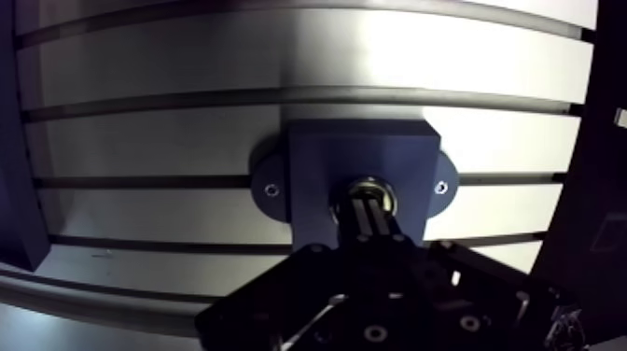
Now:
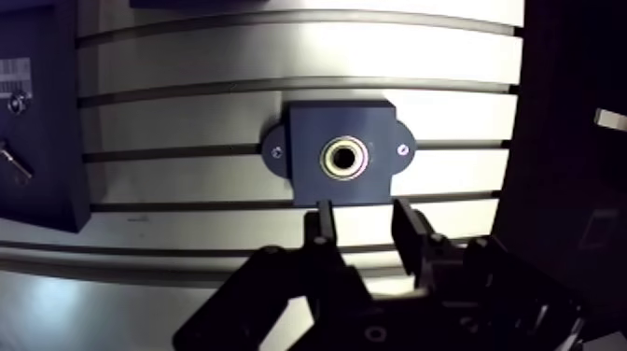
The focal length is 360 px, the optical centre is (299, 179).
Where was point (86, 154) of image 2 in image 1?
[37, 178]
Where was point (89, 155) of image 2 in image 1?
[40, 180]
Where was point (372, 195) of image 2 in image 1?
hidden
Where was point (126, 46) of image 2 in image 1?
[74, 44]
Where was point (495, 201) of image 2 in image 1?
[539, 243]
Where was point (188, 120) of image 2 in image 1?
[153, 142]
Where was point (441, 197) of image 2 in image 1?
[478, 240]
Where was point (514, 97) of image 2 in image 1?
[577, 120]
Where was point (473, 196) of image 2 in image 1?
[514, 238]
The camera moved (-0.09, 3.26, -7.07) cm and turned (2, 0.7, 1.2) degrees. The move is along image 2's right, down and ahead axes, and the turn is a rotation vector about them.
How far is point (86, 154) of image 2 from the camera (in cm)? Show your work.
In image 1: (37, 178)
Lens distortion: too large to triangulate
Estimated depth ≈ 27.9 cm
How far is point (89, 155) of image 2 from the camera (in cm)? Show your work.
In image 1: (40, 180)
Lens distortion: too large to triangulate
Estimated depth ≈ 27.9 cm
